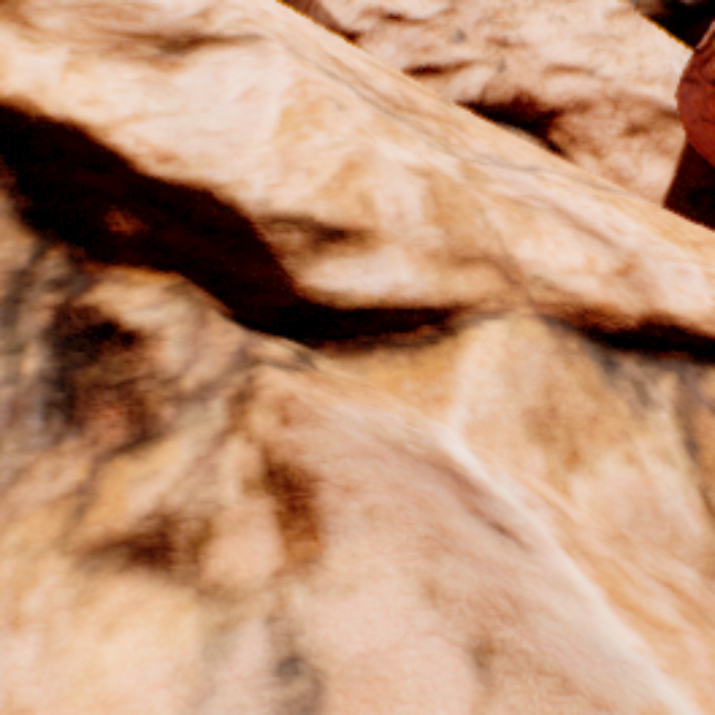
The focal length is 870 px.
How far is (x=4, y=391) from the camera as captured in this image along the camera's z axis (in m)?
4.52

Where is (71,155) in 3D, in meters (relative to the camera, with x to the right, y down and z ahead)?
(-1.66, -1.25, 5.79)

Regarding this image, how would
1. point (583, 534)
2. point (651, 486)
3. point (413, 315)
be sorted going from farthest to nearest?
point (413, 315), point (651, 486), point (583, 534)

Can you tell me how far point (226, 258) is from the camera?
17.3ft

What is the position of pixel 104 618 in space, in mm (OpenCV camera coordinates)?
(-835, 909, 3365)

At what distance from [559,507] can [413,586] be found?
1.24m

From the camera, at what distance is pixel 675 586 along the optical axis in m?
3.64

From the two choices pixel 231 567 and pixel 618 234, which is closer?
pixel 231 567

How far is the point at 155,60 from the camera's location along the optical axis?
6.83 metres

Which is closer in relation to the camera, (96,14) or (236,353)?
(236,353)

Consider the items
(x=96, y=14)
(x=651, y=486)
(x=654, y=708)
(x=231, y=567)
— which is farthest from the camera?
(x=96, y=14)

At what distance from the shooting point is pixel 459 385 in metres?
4.65

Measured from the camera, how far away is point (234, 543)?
3.44 metres

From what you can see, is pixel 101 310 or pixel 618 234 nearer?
pixel 101 310

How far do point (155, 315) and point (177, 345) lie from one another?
355 mm

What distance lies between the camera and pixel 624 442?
4376 mm

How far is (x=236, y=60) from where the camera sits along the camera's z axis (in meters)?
6.80

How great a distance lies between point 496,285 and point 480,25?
8.28 meters

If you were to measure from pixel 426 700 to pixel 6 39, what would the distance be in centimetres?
564

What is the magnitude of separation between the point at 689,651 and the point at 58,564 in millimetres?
2402

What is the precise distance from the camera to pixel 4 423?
4366 mm

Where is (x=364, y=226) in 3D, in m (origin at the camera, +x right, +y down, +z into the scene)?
(0.09, -0.81, 5.37)

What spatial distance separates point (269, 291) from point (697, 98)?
6.07 metres
